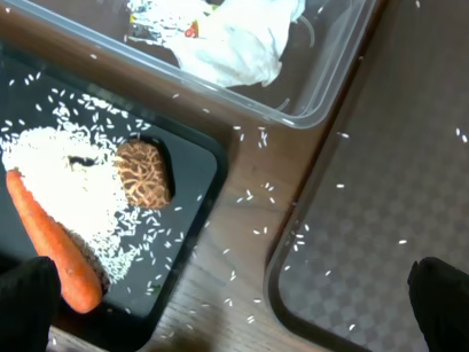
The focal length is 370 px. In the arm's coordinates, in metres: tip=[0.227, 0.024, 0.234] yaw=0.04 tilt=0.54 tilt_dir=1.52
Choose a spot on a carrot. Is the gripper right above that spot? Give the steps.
Carrot: at (55, 247)
Where the gripper would land: (221, 203)
Offset right in the image ≈ -0.139 m
Offset up in the image ≈ -0.036 m
Image right, in the arm's axes = (cos(yaw), sin(yaw)) = (cos(0.04), sin(0.04)) = (0.999, 0.040)
Image up, in the arm's axes = (-sin(yaw), cos(yaw)) = (-0.040, 0.999)
Move = offset right × image right + offset up × image up = -0.139 × (0.999, 0.040) + (-0.036) × (-0.040, 0.999) = (-0.137, -0.042) m
Target = tip + move = (0.227, 0.024) + (-0.137, -0.042) = (0.090, -0.018) m
Length of the move = √((-0.137)² + (-0.042)²) = 0.143 m
Lined up (within 0.02 m)? 0.143 ≥ 0.02, so no
